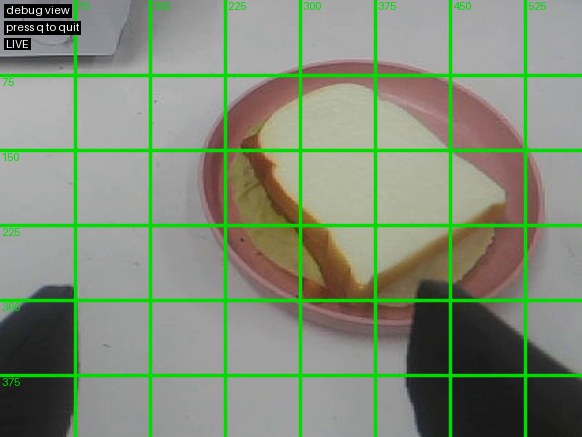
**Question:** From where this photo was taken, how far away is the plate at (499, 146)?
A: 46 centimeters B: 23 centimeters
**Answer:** A: 46 centimeters

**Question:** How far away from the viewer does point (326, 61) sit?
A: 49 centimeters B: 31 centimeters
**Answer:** A: 49 centimeters

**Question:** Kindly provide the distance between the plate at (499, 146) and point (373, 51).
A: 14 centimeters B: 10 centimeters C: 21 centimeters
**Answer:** A: 14 centimeters

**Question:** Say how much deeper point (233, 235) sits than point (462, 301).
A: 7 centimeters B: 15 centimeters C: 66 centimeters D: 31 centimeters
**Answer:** D: 31 centimeters

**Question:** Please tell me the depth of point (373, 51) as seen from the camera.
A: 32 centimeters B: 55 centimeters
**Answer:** B: 55 centimeters

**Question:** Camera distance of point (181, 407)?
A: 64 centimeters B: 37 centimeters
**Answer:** B: 37 centimeters

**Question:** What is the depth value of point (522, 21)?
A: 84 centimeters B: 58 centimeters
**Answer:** B: 58 centimeters

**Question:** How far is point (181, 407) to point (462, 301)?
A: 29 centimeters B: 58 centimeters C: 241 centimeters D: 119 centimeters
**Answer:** A: 29 centimeters

